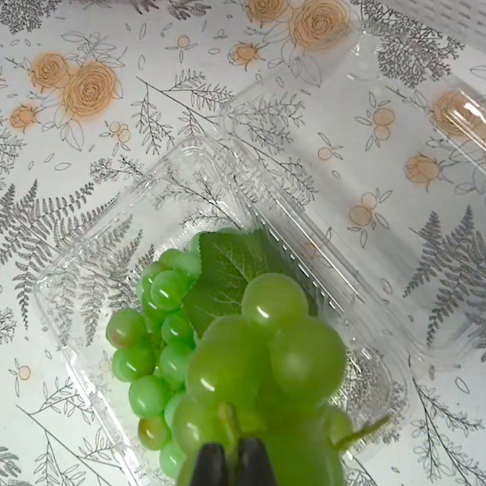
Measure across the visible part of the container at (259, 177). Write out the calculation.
Physical size ~ 19.5 cm
Edges: (188, 137), (404, 396)
Size in the image = sqrt((404 - 188)**2 + (396 - 137)**2) = 337 px
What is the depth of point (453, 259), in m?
0.282
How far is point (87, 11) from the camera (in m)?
0.398
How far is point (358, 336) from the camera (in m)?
0.283
